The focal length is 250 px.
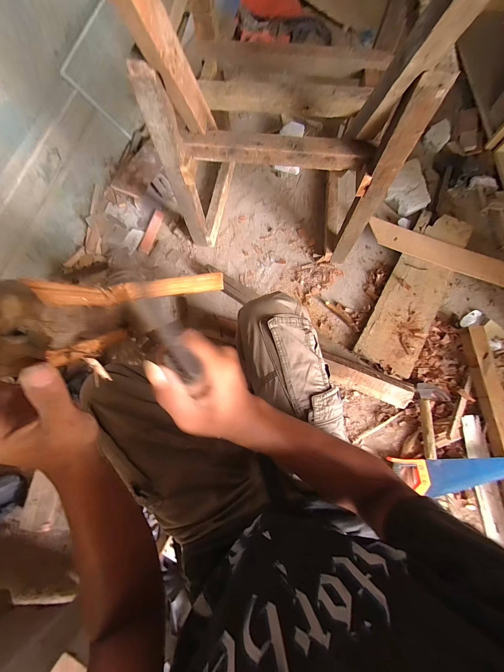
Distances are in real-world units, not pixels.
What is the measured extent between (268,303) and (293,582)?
38.0 cm

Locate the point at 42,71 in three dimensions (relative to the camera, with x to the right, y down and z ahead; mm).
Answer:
(-718, -907, 854)

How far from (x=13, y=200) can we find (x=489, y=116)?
6.277 ft

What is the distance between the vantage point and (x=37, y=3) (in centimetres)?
85.0

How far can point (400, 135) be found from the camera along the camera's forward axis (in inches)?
20.01

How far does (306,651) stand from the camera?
0.646 ft

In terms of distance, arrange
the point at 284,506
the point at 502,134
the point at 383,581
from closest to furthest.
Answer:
1. the point at 383,581
2. the point at 284,506
3. the point at 502,134

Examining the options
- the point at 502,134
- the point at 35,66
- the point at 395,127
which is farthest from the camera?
the point at 502,134

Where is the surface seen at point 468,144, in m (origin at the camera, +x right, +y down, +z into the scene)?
(0.941, -0.833, 1.083)

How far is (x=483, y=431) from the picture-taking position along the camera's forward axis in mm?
757

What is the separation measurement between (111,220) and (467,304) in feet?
4.502

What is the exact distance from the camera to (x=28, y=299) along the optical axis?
0.162m

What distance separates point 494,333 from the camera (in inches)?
34.96

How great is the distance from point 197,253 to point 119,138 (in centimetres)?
62.7

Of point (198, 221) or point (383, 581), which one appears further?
point (198, 221)

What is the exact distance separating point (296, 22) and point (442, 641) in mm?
2146

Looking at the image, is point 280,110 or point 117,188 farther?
point 117,188

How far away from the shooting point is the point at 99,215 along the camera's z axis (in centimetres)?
98.3

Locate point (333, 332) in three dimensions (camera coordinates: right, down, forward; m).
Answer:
(0.278, -0.011, 0.853)

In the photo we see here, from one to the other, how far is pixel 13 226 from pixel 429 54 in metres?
1.149

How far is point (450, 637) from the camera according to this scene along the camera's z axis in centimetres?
17.6

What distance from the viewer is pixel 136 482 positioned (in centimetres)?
43.4

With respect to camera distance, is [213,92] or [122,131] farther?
[122,131]
